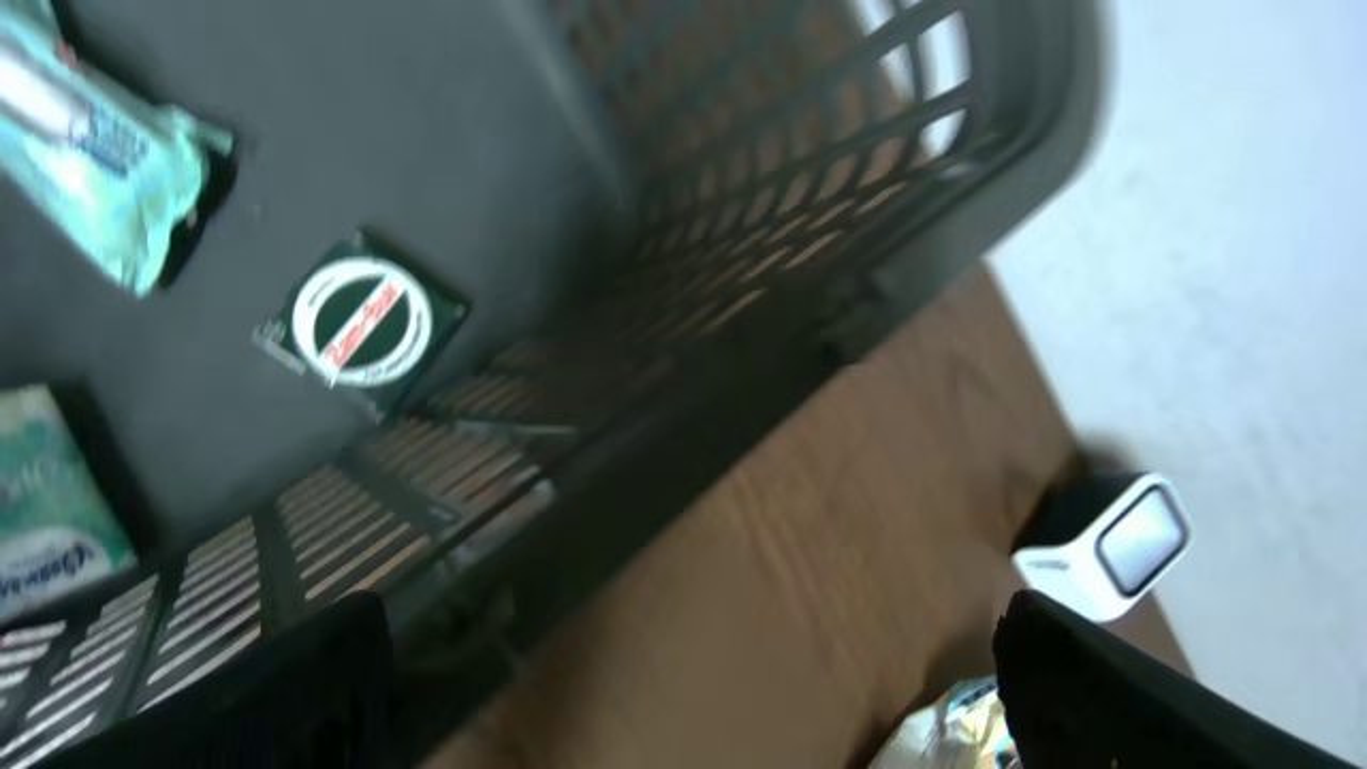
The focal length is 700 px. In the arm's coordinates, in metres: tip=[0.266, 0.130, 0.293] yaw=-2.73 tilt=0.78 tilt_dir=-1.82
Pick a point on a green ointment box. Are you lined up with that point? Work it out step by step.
Green ointment box: at (368, 321)
Going straight down, the gripper lands at: (594, 597)
Error right in the image ≈ -0.017 m
Error up in the image ≈ 0.087 m
Image right, in the arm's axes = (cos(yaw), sin(yaw)) = (cos(-2.73), sin(-2.73)) = (-0.916, -0.400)
Image up, in the arm's axes = (-sin(yaw), cos(yaw)) = (0.400, -0.916)
Move = error right × image right + error up × image up = -0.017 × (-0.916, -0.400) + 0.087 × (0.400, -0.916) = (0.050, -0.073) m
New position = tip + move = (0.266, 0.130) + (0.050, -0.073) = (0.316, 0.057) m
Length of the move = √(0.050² + (-0.073)²) = 0.088 m
Lined up (within 0.02 m)? 0.088 ≥ 0.02, so no
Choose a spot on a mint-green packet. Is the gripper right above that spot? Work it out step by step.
Mint-green packet: at (65, 543)
Going straight down, the gripper lands at: (594, 597)
Error right in the image ≈ -0.110 m
Error up in the image ≈ -0.005 m (measured parallel to the ground, though from here the point appears above the landing spot)
Image right, in the arm's axes = (cos(yaw), sin(yaw)) = (cos(-2.73), sin(-2.73)) = (-0.916, -0.400)
Image up, in the arm's axes = (-sin(yaw), cos(yaw)) = (0.400, -0.916)
Move = error right × image right + error up × image up = -0.110 × (-0.916, -0.400) + (-0.005) × (0.400, -0.916) = (0.099, 0.049) m
New position = tip + move = (0.266, 0.130) + (0.099, 0.049) = (0.365, 0.179) m
Length of the move = √(0.099² + 0.049²) = 0.110 m
Lined up (within 0.02 m)? 0.110 ≥ 0.02, so no
